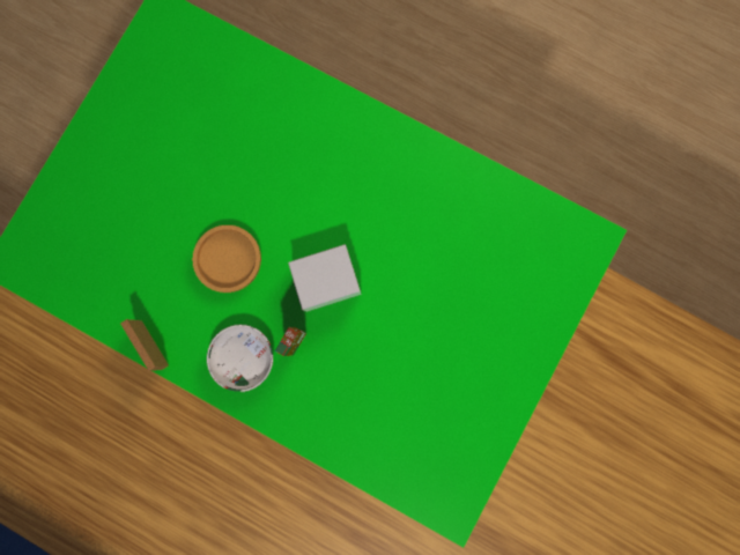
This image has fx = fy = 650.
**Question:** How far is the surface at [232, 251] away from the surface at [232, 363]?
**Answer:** ~12.8cm.

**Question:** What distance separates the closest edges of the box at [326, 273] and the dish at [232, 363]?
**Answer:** ~5.2cm.

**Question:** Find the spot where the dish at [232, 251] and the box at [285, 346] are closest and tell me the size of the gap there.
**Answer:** ~7.5cm.

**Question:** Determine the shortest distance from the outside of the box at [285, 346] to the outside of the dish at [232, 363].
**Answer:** ~1.2cm.

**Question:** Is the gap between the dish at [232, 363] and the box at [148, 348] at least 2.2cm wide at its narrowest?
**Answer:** Yes.

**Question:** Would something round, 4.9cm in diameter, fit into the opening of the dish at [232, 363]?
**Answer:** Yes.

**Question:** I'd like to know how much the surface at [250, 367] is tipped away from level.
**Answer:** ~0°.

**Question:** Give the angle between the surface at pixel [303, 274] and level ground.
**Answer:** ~0°.

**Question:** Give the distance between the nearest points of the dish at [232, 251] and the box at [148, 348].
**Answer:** ~8.2cm.

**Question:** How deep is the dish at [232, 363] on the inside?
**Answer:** ~1.4cm.

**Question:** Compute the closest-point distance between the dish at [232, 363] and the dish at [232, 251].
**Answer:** ~3.9cm.

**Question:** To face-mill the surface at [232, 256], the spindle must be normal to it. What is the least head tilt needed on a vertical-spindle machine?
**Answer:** ~0°.

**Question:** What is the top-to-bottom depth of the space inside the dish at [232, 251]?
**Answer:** ~0.9cm.

